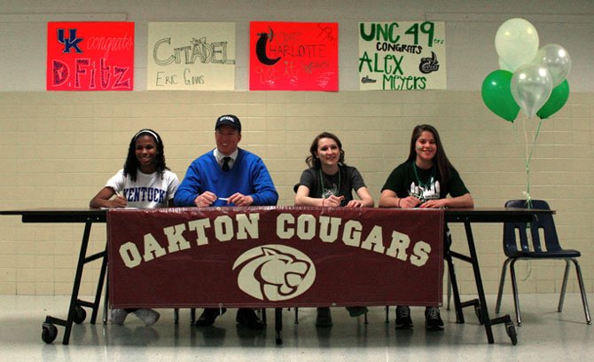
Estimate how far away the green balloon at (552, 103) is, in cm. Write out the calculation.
Endpoints: (567, 80), (541, 119)
Real size ≈ 33.8 cm
Apparent size = √((567 − 541)² + (119 − 80)²) = 47 px
Focal length ≈ 610 px
Depth = focal length × real size ÷ apparent size = 610 × 33.8 ÷ 47 = 438.7 cm
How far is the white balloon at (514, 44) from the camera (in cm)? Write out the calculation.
Endpoints: (514, 18), (514, 71)
Real size ≈ 36.8 cm
Apparent size = 71 − 18 = 53 px
Depth = focal length × real size ÷ apparent size = 610 × 36.8 ÷ 53 = 423.5 cm
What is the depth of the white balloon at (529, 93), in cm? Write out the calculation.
Endpoints: (532, 63), (531, 117)
Real size ≈ 35.3 cm
Apparent size = √((532 − 531)² + (117 − 63)²) = 54 px
Depth = focal length × real size ÷ apparent size = 610 × 35.3 ÷ 54 = 398.8 cm
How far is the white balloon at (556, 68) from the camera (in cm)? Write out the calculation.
Endpoints: (543, 45), (566, 78)
Real size ≈ 27.5 cm
Apparent size = √((566 − 543)² + (78 − 45)²) = 40 px
Depth = focal length × real size ÷ apparent size = 610 × 27.5 ÷ 40 = 419.4 cm
